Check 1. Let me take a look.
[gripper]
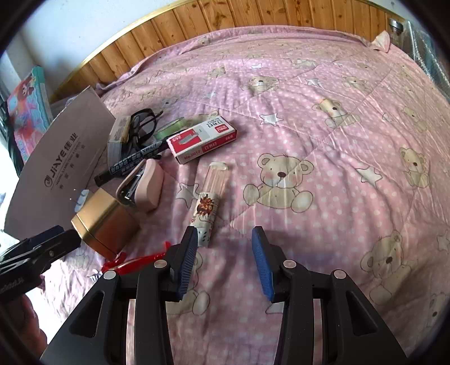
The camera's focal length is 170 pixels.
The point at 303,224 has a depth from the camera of 12.5 centimetres.
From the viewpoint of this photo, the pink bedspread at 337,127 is 15.8 centimetres away.
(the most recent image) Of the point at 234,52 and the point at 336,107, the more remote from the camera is the point at 234,52.
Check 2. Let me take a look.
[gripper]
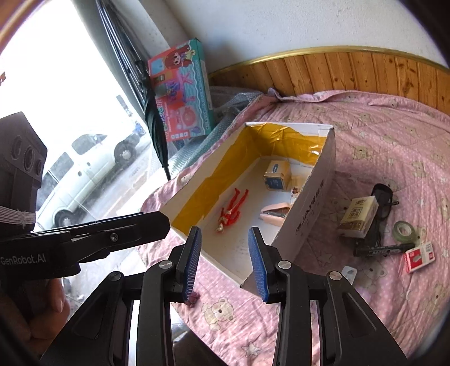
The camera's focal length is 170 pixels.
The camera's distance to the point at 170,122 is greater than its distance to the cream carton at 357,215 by 57.1 centimetres.
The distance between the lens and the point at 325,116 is 46.3 centimetres.
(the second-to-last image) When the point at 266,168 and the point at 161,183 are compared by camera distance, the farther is the point at 161,183.
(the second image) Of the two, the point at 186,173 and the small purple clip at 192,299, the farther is the point at 186,173.
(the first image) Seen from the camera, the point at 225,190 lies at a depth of 16.4 centimetres.
